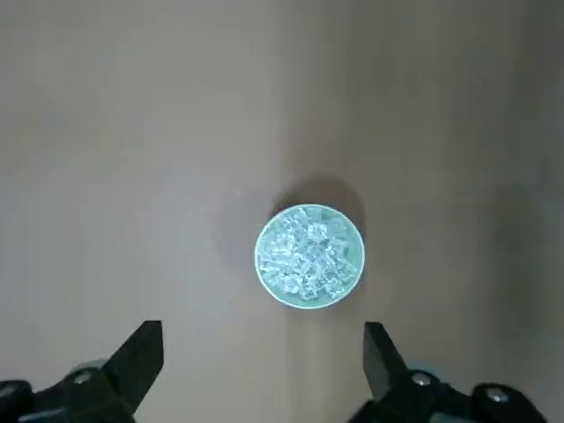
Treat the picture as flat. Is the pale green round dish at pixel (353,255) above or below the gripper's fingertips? above
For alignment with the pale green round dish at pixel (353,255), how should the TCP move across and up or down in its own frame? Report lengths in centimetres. right 9.2 cm, down 3.3 cm
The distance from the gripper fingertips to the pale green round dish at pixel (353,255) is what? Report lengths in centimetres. 29.2 cm
